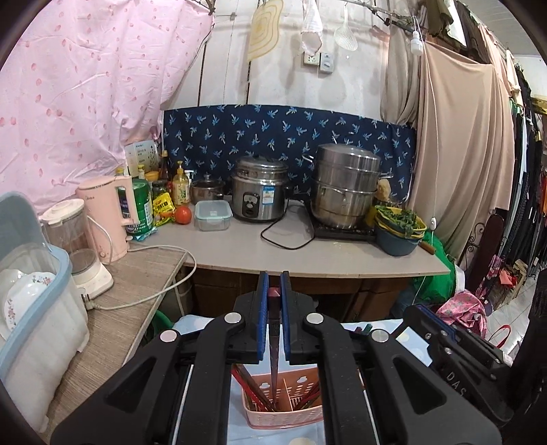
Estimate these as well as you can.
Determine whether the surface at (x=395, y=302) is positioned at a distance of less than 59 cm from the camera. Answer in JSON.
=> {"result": false}
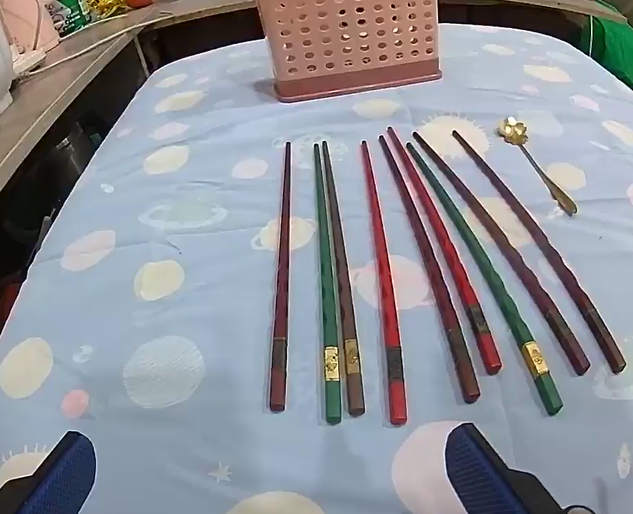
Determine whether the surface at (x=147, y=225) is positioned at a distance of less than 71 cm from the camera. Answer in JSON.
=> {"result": true}
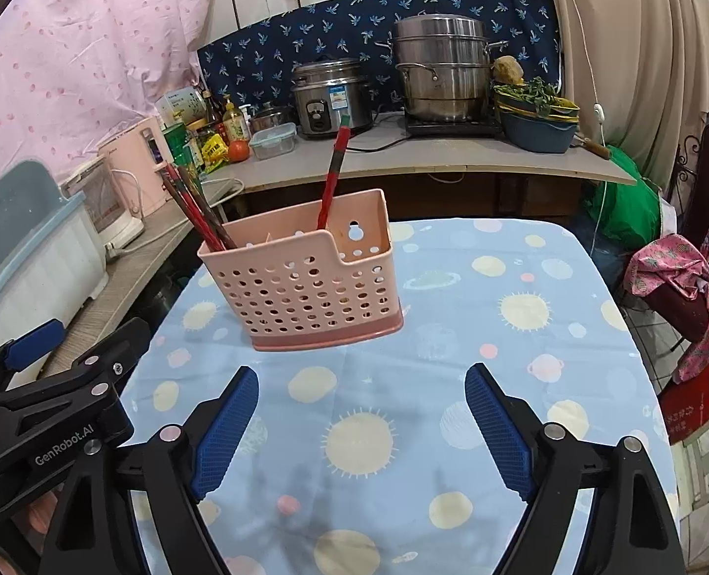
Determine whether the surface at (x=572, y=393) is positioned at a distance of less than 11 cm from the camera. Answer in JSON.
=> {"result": false}
